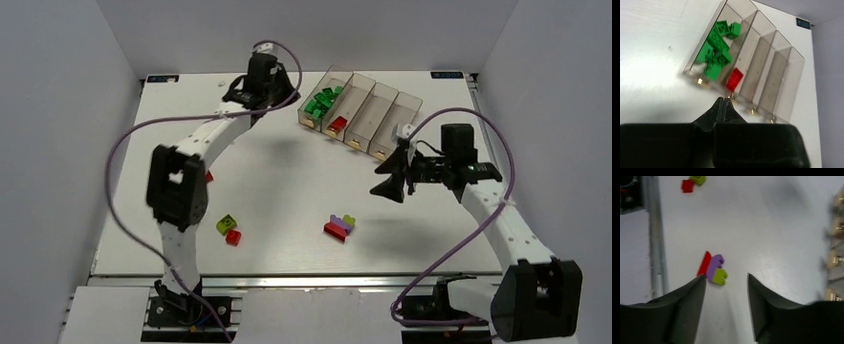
### Estimate how far the white tabletop located at 777,228 lies from pixel 821,207 in the physical scene. (Unit: cm) Reply in plain English.
Straight-line distance, pixel 821,207 to the white tabletop located at 777,228: 13 cm.

### How far is pixel 755,215 to pixel 781,326? (Unit: cm) Use a full sentence.
A straight line from pixel 755,215 to pixel 781,326 would be 36 cm long.

### Which has the larger depth value, pixel 781,326 or the white tabletop located at 777,228? Use a full sentence.
Seen from the camera, of pixel 781,326 and the white tabletop located at 777,228 the further one is the white tabletop located at 777,228.

### I want the one farther from the camera, pixel 807,240 or pixel 647,223. Use a full sentence.
Seen from the camera, of pixel 807,240 and pixel 647,223 the further one is pixel 647,223.

### What depth does the camera see pixel 755,215 at? (Unit: cm) Use a full sentence.
Relative to the camera, pixel 755,215 sits at a depth of 37 cm.

